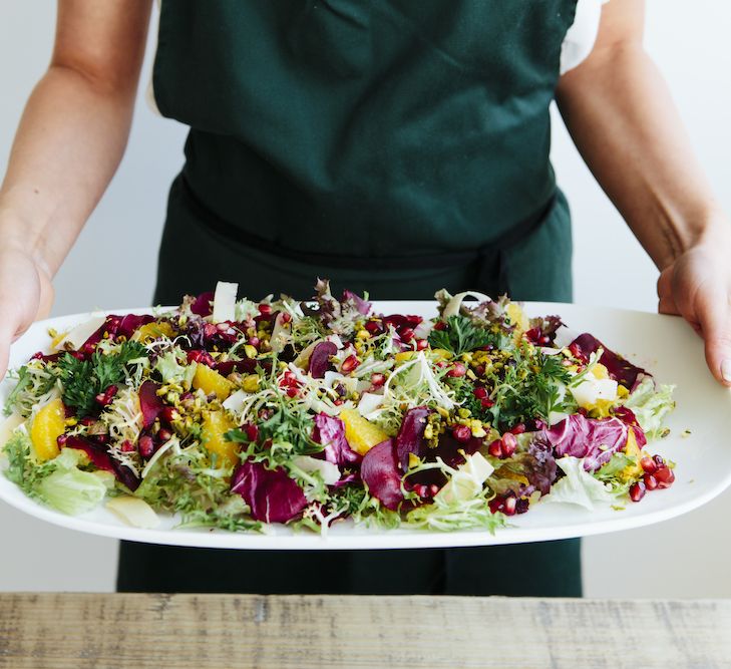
> Let's figure out how wide the green lettuce leaf @ (651,406) is.
Somewhere near 4.4 cm.
> Between the green lettuce leaf @ (651,406) and the apron waist tie @ (436,261), which is further from where the shot was taken?
The more distant is the apron waist tie.
> How wide does the hand have to open to take the orange segment @ (48,430)?
I'd estimate 2.1 cm.
> What width must the gripper clear to close on the shaved parmesan cheese @ (466,479)?
It measures about 2.1 cm.
> what depth is the shaved parmesan cheese @ (466,479) at
The depth is 89.1 cm.
> distance camera the orange segment @ (48,430)
Looks like 93.2 cm.
